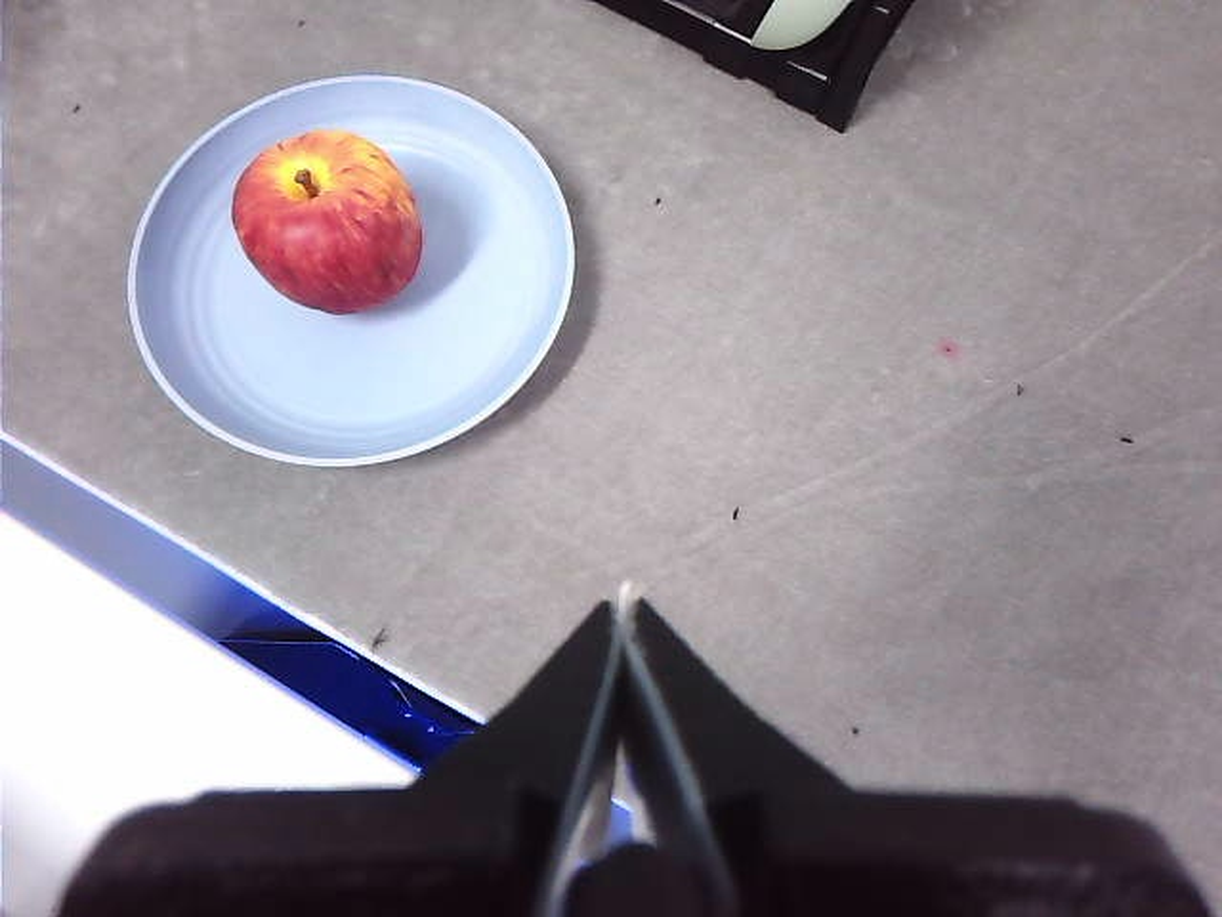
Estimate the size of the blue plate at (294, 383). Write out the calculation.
Physical span ≈ 19.6 cm
Opposite edges: (128, 271), (571, 271)
Apparent span = 571 − 128 = 443 px
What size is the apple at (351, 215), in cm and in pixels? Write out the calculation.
Physical span ≈ 7.0 cm
Opposite edges: (244, 251), (413, 195)
Apparent span = √((413 − 244)² + (251 − 195)²) = 178 px
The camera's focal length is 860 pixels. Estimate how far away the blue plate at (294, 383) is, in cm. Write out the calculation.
Depth = focal length × physical span ÷ apparent span = 860 × 19.6 ÷ 443 = 38.0 cm
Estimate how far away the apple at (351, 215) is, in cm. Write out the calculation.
Depth = focal length × physical span ÷ apparent span = 860 × 7.0 ÷ 178 = 33.8 cm
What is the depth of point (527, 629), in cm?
36.8
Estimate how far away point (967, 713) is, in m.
0.36
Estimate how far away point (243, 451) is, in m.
0.39
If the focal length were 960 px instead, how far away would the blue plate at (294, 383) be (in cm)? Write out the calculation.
Depth = focal length × physical span ÷ apparent span = 960 × 19.6 ÷ 443 = 42.5 cm
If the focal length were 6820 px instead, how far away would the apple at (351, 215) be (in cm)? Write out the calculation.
Depth = focal length × physical span ÷ apparent span = 6820 × 7.0 ÷ 178 = 268.2 cm
